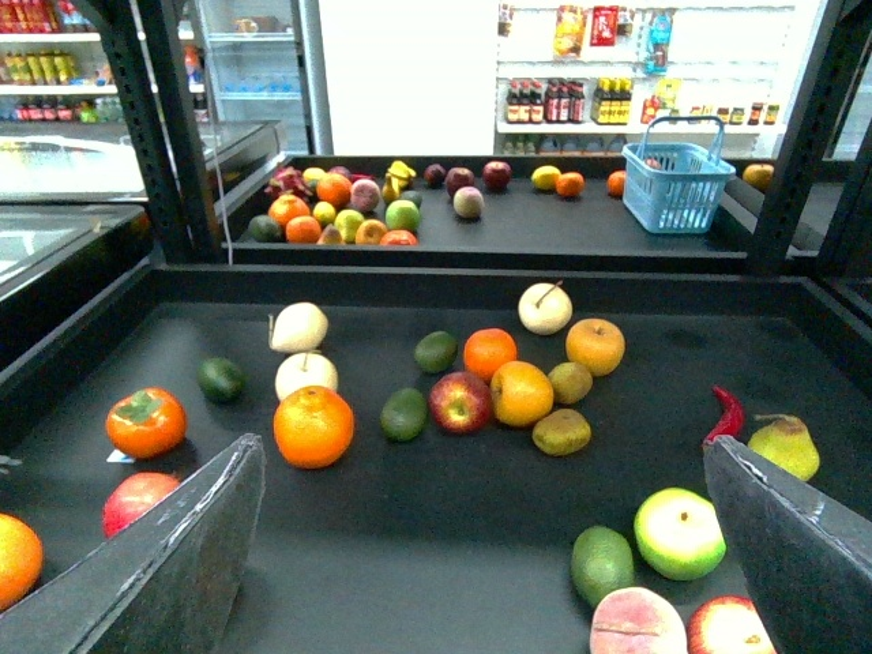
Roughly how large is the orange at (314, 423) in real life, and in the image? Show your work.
True span ≈ 9.6 cm
Edges: (314, 386), (314, 468)
Span in the image = 468 − 386 = 82 px
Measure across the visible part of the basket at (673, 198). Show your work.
True span ≈ 26.0 cm
Edges: (627, 175), (733, 175)
Span in the image = 733 − 627 = 106 px
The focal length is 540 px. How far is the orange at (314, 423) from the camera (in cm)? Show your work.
Distance = focal length × true span / span in the image = 540 × 9.6 / 82 = 63.2 cm
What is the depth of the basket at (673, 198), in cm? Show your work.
Distance = focal length × true span / span in the image = 540 × 26.0 / 106 = 132.5 cm
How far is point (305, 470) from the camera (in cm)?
65.7
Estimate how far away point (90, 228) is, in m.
1.026
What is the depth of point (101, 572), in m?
0.067
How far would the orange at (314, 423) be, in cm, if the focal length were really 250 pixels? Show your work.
Distance = focal length × true span / span in the image = 250 × 9.6 / 82 = 29.3 cm
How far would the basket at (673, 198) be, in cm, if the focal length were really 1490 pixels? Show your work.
Distance = focal length × true span / span in the image = 1490 × 26.0 / 106 = 365.5 cm
